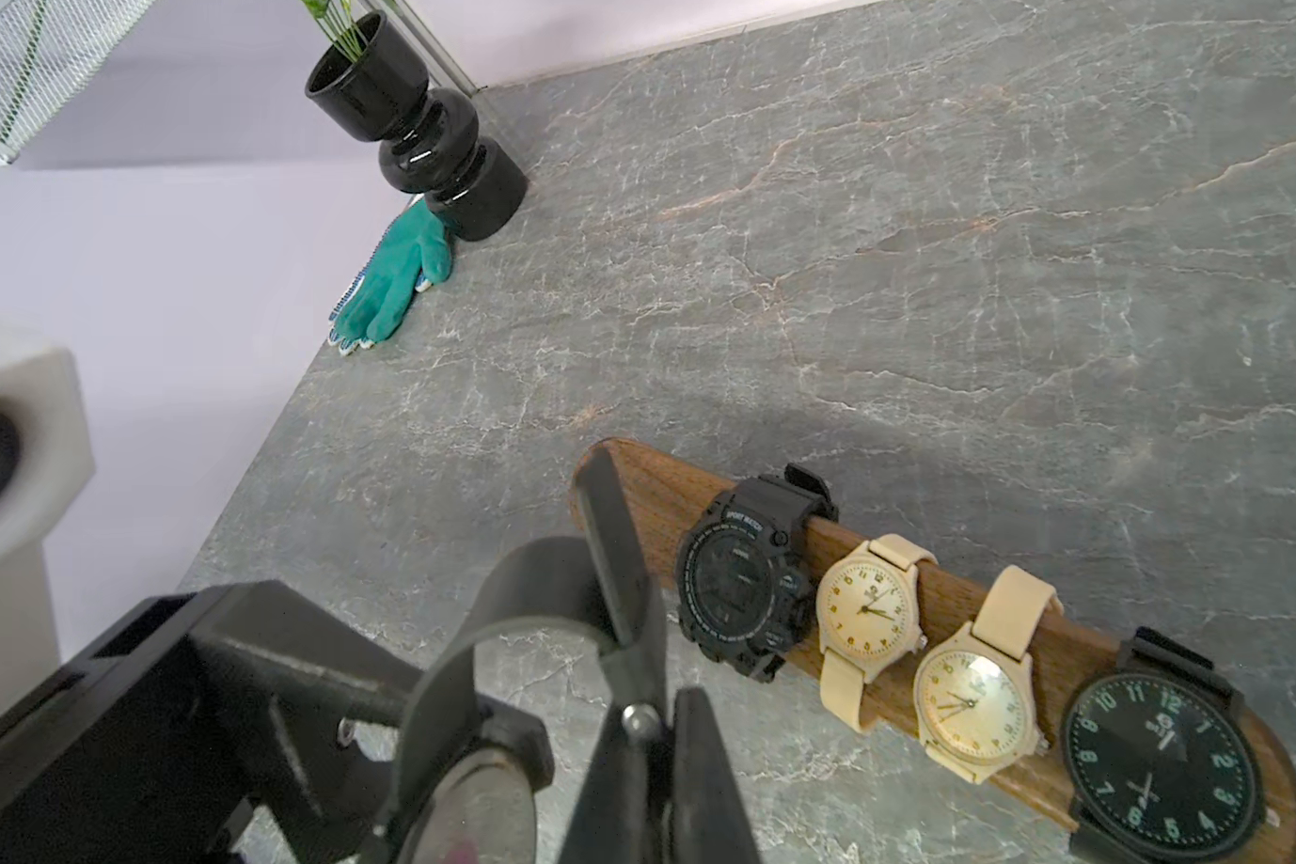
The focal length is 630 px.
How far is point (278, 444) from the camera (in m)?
0.63
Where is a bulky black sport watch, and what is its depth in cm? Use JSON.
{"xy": [744, 581], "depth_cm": 22.7}
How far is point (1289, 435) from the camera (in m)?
0.24
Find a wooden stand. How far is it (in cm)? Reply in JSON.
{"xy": [645, 488], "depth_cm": 28.0}
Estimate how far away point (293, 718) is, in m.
0.12
